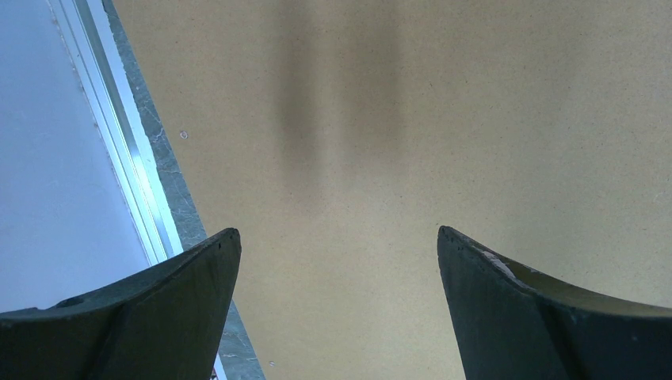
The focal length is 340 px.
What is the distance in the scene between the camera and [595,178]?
0.604 ft

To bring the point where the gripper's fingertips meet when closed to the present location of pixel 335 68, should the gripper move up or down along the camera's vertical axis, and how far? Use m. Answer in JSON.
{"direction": "up", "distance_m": 0.084}

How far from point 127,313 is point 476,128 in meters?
0.174

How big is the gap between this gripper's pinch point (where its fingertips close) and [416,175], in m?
0.075

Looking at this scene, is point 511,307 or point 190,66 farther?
point 190,66

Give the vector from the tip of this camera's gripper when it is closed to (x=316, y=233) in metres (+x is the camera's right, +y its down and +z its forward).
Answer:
(-0.015, 0.010, 0.081)

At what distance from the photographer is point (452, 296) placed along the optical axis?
12.8 centimetres

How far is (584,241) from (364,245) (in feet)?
0.430

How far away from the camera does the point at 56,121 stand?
24.9 centimetres

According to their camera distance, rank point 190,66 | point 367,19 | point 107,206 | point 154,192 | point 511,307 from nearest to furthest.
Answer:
point 511,307, point 367,19, point 190,66, point 154,192, point 107,206

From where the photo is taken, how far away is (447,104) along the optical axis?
18.2cm

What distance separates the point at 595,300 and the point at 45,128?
321mm

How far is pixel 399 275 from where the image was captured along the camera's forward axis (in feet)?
0.764

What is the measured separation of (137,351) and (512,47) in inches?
7.42

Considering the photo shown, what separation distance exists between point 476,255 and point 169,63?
0.194 meters

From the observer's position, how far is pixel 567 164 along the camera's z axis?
0.602 feet

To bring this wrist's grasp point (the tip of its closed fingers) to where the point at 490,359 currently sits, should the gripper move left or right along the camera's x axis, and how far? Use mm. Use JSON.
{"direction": "right", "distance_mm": 44}

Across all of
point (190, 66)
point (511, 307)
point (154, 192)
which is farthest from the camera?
point (154, 192)

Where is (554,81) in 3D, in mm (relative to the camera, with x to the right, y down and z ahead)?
(105, -54, 168)

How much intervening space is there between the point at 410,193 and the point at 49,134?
0.257 metres

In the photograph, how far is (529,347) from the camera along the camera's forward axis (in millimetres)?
76

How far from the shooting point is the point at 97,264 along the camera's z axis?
282mm

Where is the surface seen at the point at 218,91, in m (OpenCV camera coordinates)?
(-0.072, -0.059, 0.200)

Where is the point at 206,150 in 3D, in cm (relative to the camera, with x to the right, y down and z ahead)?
(-8.6, -2.6, 21.8)

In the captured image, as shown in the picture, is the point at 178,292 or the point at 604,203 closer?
the point at 178,292

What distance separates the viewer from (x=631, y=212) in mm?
188
